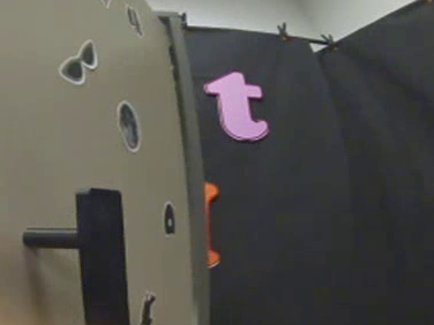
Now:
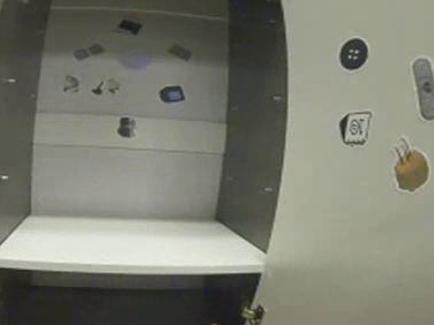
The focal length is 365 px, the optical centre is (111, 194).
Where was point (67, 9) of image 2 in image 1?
out of view
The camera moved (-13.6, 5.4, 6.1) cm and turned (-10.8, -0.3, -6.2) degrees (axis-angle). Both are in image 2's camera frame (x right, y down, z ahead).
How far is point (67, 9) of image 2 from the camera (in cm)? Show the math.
Match in image 1: out of view, so can't triangulate
Estimated depth ≈ 64.0 cm
